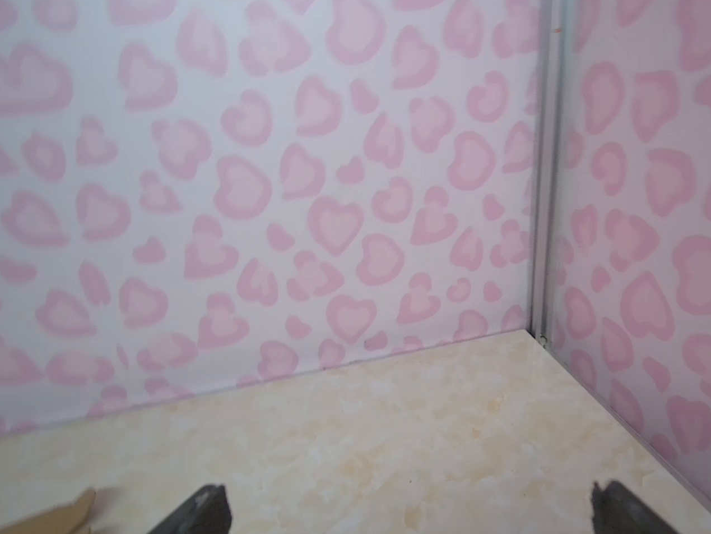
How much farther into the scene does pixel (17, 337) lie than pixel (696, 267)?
21.7 centimeters
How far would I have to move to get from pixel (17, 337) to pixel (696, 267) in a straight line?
77.9 centimeters
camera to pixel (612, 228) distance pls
42.0 centimeters
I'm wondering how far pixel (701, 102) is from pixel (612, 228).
15.3 centimeters
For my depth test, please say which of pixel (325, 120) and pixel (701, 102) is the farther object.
pixel (325, 120)
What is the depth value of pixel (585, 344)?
49.2 centimeters
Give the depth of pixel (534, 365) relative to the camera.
47.3 centimeters
